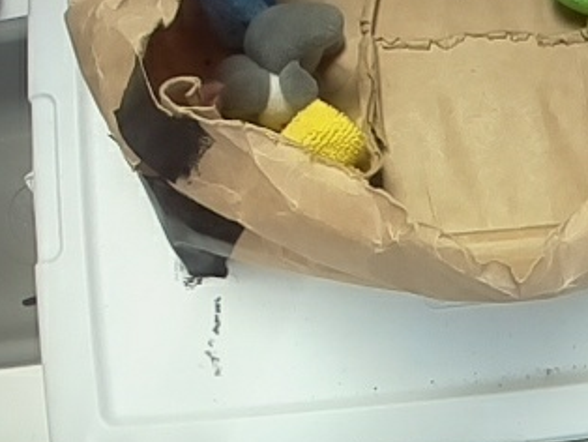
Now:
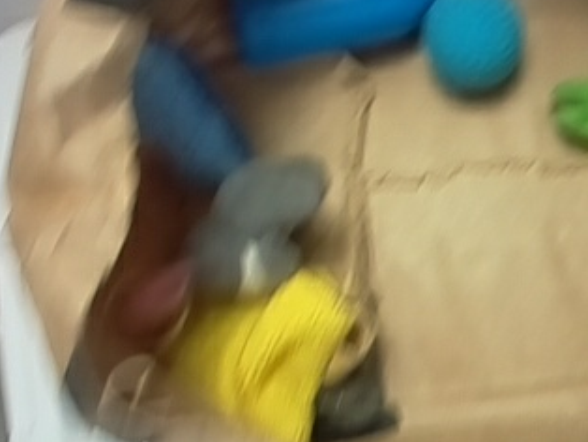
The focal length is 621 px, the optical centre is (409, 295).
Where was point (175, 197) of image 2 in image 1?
[205, 47]
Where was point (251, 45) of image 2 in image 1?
out of view
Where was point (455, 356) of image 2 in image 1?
[453, 201]
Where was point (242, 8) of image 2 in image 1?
out of view
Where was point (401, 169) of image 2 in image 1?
[411, 35]
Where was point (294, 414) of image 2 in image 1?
hidden
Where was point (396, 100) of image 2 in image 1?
out of view
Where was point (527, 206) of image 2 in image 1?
[523, 72]
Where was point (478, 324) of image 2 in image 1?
[474, 174]
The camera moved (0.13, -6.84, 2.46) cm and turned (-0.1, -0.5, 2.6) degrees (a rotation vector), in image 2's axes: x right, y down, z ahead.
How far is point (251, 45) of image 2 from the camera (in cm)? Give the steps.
Match in image 1: out of view, so can't triangulate
Estimated depth ≈ 23.5 cm
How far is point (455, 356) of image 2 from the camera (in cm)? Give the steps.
Match in image 1: (453, 201)
Lens distortion: small
With the camera's turn undone = (453, 201) rotated by (0.1, 0.5, -2.6) degrees = (454, 198)
Shift in y = 198 - 356 = -158 px
Pixels from centre = 198 - 295 = -97 px
Depth = (focal length · move down - pixels from centre · move ahead) / shift = (621 · (-6.84) - (-97) · 2.46) / (-158) = (-4247.64 - (-238.62)) / (-158) = -4009.02 / (-158) = 25.4 cm
